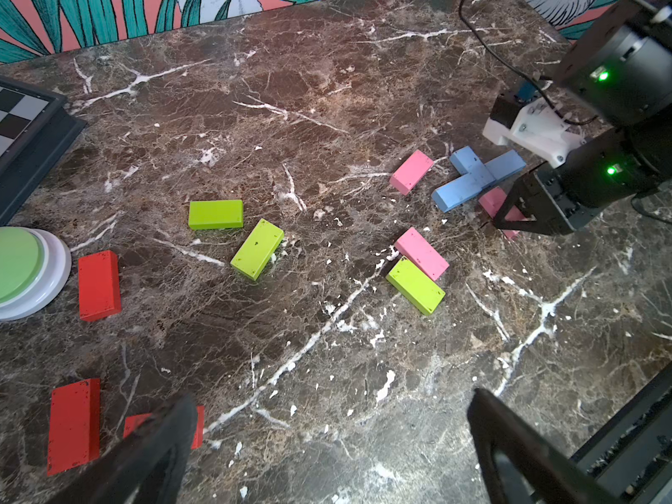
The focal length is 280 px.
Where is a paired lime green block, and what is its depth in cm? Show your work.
Location: (406, 277)
Endpoints: (406, 297), (426, 275)
Size in the image = √((426 - 406)² + (297 - 275)²) = 30 px
Physical size ≈ 3.4 cm
Distance from the camera = focal length × physical size / size in the image = 280 × 3.4 / 30 = 31.7 cm
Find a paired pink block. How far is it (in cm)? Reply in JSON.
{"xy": [418, 163], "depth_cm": 38.0}
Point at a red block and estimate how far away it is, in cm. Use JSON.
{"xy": [73, 448], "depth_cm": 22.9}
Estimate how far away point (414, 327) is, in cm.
31.2
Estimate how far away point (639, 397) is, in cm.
30.8
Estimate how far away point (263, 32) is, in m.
0.470
